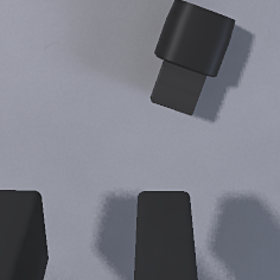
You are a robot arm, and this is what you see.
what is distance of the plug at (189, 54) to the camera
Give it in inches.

~6.0 in.

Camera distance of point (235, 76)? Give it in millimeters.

~171 mm.

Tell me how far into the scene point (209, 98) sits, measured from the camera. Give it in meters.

~0.173 m.

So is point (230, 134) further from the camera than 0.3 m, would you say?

No.

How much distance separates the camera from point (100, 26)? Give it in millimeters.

~166 mm.

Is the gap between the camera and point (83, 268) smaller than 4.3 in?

No.

